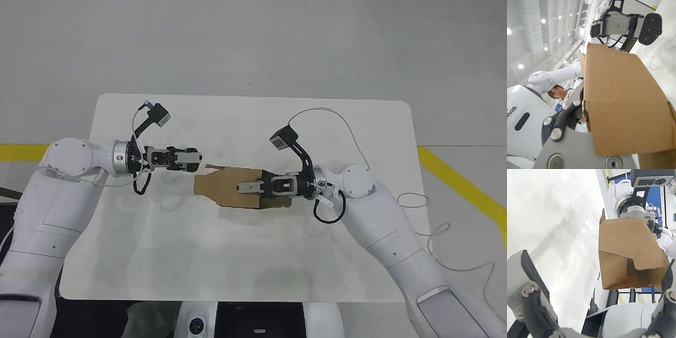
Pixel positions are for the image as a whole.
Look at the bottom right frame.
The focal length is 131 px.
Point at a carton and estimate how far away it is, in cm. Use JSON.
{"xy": [628, 249], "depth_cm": 16.7}
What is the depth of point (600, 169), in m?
2.585
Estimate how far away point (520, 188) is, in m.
0.237
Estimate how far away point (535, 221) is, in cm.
26.6
